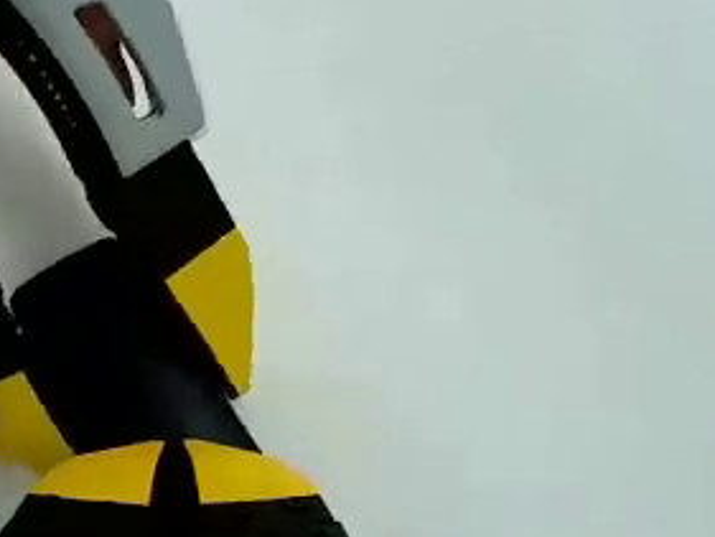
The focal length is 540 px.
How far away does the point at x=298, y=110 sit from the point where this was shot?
Approx. 6.9 inches

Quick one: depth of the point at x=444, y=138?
Approx. 7.4 inches

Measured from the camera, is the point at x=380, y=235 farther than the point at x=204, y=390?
Yes

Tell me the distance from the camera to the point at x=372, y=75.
Approx. 7.4 inches

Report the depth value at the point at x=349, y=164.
Approx. 6.8 inches

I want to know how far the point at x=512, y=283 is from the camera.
Approx. 7.0 inches

